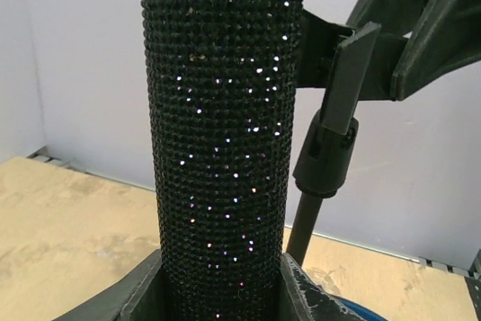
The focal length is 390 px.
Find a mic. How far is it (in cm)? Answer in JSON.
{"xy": [221, 22], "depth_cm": 8.1}
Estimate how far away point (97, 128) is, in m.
0.650
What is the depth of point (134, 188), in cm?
59.8
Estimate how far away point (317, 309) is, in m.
0.089
